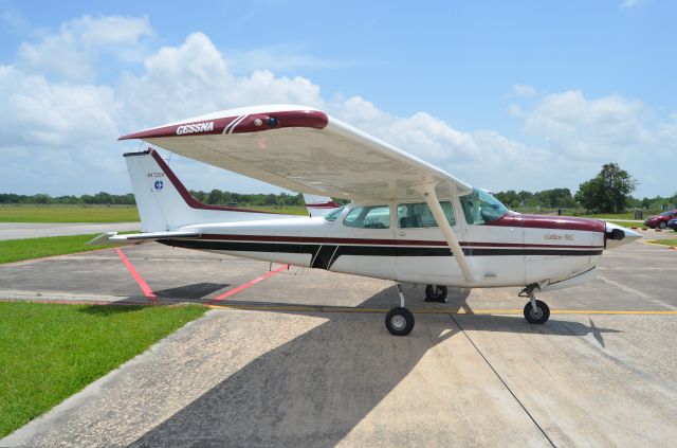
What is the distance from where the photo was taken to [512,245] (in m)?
6.13

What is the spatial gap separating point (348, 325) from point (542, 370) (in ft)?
8.72

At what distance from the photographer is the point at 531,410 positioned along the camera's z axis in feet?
12.0

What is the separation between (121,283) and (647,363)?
31.4ft

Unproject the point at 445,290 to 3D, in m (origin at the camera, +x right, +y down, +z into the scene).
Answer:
(1.98, 1.23, 7.86)

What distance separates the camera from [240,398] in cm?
387

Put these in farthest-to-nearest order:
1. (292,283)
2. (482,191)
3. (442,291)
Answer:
1. (292,283)
2. (442,291)
3. (482,191)

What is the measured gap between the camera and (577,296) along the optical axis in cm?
844

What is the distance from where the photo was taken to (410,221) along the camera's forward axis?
255 inches

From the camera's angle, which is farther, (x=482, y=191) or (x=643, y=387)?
(x=482, y=191)

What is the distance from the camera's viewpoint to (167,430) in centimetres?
333

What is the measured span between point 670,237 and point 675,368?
2290cm

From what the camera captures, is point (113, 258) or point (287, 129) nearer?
point (287, 129)

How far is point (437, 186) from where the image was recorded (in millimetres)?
5938

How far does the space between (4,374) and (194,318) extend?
257 centimetres

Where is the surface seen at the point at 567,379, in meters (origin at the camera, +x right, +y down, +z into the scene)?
(2.32, 1.58, 4.31)

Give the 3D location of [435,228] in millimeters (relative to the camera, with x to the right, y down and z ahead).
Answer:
(1442, 63, 6336)

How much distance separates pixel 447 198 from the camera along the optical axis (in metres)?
6.38

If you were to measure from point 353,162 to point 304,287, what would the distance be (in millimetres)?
5477

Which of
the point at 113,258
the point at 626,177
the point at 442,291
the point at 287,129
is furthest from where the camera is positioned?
the point at 626,177

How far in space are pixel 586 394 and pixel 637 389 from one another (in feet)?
1.80

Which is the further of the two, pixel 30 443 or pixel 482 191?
pixel 482 191

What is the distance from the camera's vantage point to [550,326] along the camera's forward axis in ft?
20.6
